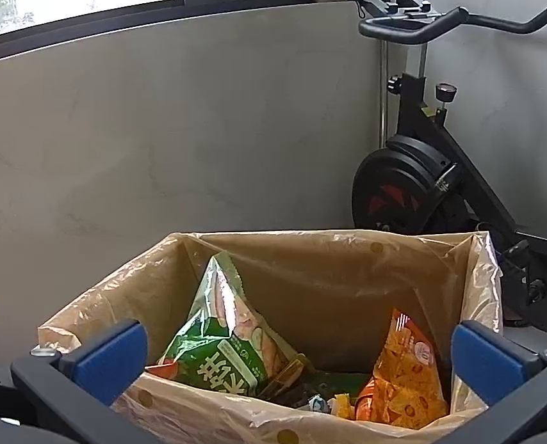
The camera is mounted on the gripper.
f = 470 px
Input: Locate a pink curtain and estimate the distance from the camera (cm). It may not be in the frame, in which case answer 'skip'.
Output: skip
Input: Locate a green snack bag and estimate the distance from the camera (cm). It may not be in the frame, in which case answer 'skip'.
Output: x=224, y=347, 35 cm
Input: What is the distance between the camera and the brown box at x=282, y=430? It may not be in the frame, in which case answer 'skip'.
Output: 22 cm
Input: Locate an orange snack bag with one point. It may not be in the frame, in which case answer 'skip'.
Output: x=407, y=379
